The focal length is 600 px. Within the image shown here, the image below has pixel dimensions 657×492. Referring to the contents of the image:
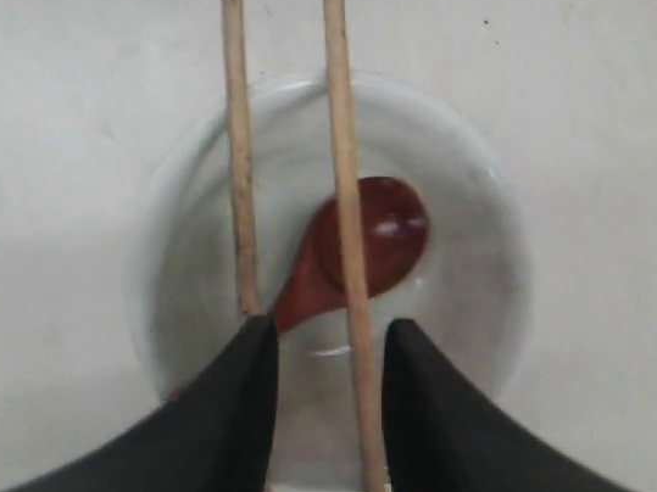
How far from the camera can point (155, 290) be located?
0.612ft

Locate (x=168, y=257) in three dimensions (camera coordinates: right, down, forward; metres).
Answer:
(-0.052, 0.004, 0.194)

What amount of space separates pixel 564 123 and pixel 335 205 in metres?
0.108

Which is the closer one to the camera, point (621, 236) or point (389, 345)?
point (389, 345)

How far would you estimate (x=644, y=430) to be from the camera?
27.8 centimetres

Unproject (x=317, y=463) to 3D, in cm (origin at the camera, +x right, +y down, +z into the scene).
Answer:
(-0.4, 7.1, 20.3)

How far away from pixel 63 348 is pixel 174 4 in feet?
0.440

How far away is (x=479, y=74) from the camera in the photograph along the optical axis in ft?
0.790

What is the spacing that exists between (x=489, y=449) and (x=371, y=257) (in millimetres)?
144

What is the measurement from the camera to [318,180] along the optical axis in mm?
229

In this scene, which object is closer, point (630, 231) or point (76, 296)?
point (76, 296)

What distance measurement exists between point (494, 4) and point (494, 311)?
0.123m

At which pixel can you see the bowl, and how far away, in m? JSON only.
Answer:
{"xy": [499, 258], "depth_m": 0.205}

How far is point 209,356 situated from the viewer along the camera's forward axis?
213mm

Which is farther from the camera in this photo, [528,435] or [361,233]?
[361,233]

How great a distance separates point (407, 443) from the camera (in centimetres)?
9.6

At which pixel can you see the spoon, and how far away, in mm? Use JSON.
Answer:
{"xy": [371, 230], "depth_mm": 216}

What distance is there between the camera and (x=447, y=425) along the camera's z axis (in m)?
0.080

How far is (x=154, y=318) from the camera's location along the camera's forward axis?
185 millimetres
